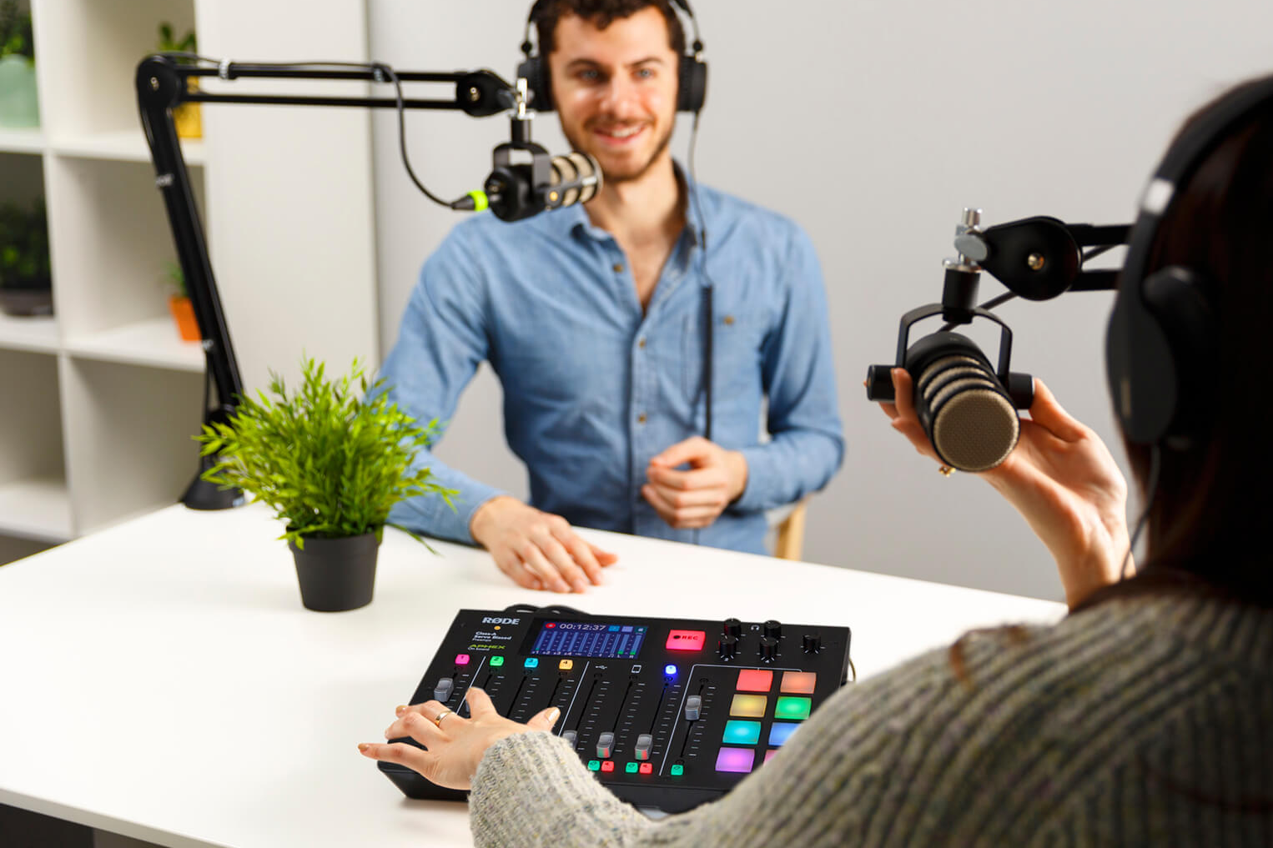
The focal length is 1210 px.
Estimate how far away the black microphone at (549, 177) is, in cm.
130.2
